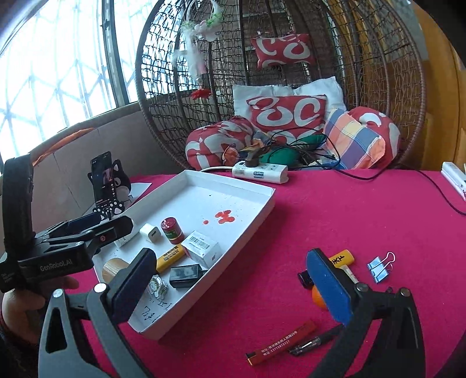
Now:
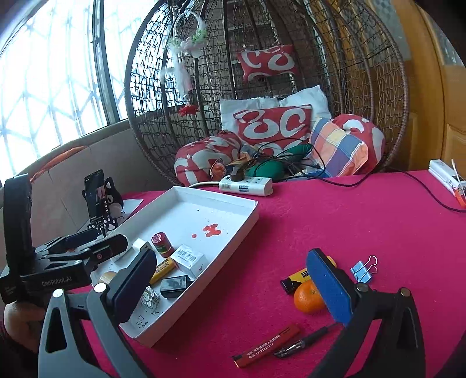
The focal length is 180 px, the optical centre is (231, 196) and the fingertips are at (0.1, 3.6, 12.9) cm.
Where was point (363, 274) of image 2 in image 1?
[379, 271]
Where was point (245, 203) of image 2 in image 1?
[260, 190]
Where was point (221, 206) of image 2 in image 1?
[235, 192]
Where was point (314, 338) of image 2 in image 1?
[331, 335]
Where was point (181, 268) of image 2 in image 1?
[192, 256]
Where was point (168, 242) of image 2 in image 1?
[178, 228]
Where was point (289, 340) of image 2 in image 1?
[306, 337]
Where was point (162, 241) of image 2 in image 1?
[172, 227]
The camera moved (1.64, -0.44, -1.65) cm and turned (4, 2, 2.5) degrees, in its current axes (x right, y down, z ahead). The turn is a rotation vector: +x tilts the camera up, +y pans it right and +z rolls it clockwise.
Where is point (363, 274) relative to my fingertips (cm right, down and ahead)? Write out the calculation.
Match in image 1: (379, 271)
Lens distortion: too large to triangulate
Depth ≈ 17.1 cm
Right of the camera ≈ 17.3 cm
Down from the camera ≈ 10.2 cm
Offset = (right, down, depth) - fingertips = (17.3, 10.2, 17.1) - (0.1, 3.6, 12.9) = (17.2, 6.6, 4.2) cm
If I closed now, would that point be between the fingertips? no
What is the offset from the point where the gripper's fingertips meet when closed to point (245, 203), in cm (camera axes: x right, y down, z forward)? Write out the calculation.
Match in image 1: (260, 190)
Lens distortion: small
Without the rotation = (260, 190) rotated by (-4, -2, -2.5) degrees = (254, 201)
Parallax in x = 254 - 245 = 9 px, too small to triangulate
Depth ≈ 34.5 cm
Right of the camera = (x - centre x) * depth / focal length = (245 - 231) * 34.5 / 180 = 2.7 cm
Down from the camera = (y - centre y) * depth / focal length = (203 - 196) * 34.5 / 180 = 1.3 cm
Offset = (right, down, depth) - fingertips = (2.7, 1.3, 34.5) - (0.1, 3.6, 12.9) = (2.6, -2.3, 21.6) cm
If I closed now, would that point be between the fingertips? no
